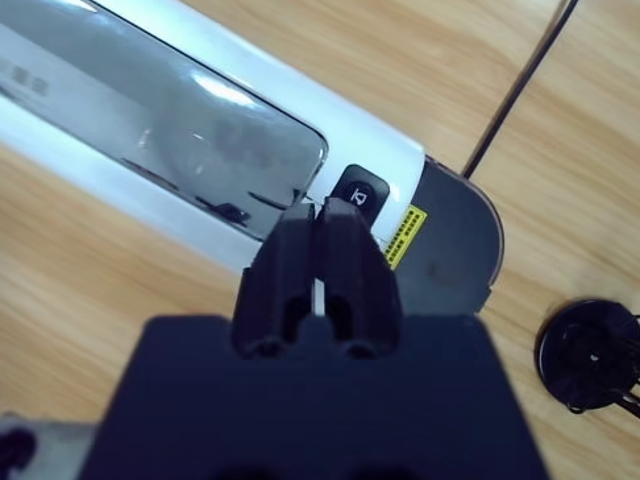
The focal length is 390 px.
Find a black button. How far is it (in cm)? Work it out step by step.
Pixel: (360, 186)
Edges: (340, 179), (383, 206)
Span in pixels = √((383 - 340)² + (206 - 179)²) = 51 px
True span ≈ 2.0 cm
Distance = focal length · true span / span in pixels = 390 · 2.0 / 51 = 15.3 cm
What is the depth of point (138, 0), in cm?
16.0
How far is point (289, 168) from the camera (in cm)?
15.3
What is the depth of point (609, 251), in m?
0.384
